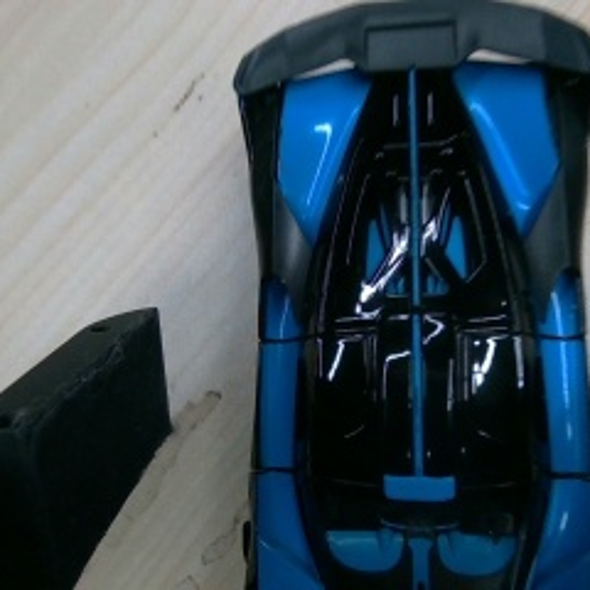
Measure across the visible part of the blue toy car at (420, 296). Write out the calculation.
True size ≈ 5.6 cm
Edges: (261, 300), (578, 294)
Apparent size = √((578 - 261)² + (300 - 294)²) = 317 px
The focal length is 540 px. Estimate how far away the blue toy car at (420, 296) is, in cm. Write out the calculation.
Depth = focal length × true size / apparent size = 540 × 5.6 / 317 = 9.5 cm
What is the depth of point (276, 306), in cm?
9.7
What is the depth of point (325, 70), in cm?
9.7
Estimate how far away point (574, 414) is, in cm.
8.9
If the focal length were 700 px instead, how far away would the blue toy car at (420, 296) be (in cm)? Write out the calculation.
Depth = focal length × true size / apparent size = 700 × 5.6 / 317 = 12.4 cm
